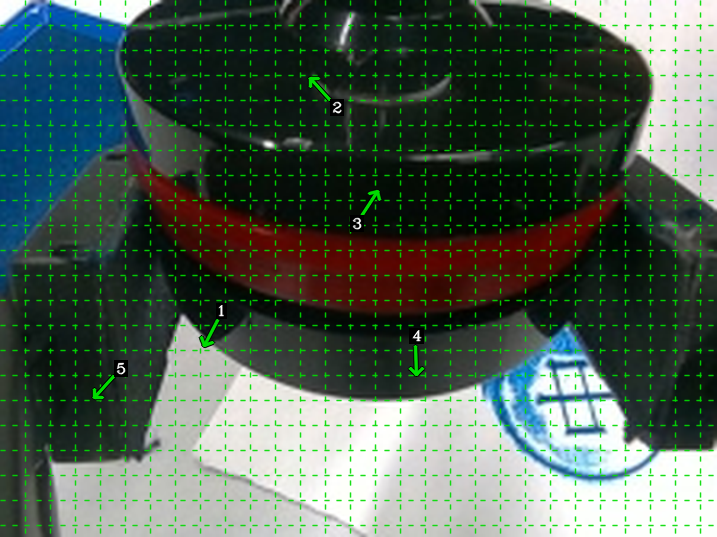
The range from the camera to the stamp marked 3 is 56 mm.
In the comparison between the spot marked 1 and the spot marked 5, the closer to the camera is the spot marked 5.
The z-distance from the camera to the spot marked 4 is 69 mm.
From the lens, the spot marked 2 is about 64 mm away.
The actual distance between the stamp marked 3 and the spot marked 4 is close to 21 mm.
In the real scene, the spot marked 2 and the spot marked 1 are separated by 120 mm, point to point.
